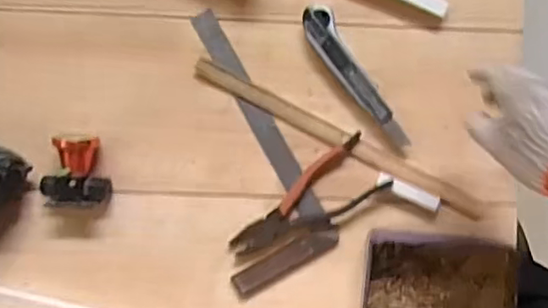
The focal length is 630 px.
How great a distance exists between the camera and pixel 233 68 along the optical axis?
741 mm

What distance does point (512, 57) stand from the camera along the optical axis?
711 mm

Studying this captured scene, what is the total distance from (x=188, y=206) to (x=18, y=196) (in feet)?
0.621

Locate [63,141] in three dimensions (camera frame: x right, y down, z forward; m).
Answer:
(-0.225, -0.014, 0.724)

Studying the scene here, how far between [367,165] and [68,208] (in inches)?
13.42

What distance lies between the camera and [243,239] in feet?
2.450

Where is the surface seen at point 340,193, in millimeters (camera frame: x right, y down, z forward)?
(79, 46, 732)

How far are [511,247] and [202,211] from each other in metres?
0.364

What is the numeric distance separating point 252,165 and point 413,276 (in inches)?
9.00

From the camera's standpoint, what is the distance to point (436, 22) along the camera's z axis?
2.314 ft

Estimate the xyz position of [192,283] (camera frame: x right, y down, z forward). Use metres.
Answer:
(-0.093, 0.152, 0.768)

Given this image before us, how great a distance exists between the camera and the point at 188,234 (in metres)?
0.760

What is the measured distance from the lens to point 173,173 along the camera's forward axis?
77.3cm

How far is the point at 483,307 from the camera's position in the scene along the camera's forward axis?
2.356 feet

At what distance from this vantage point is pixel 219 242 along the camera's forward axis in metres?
0.753

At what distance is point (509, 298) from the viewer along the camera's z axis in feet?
2.345

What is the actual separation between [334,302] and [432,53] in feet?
1.038

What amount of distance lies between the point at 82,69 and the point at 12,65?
75 mm
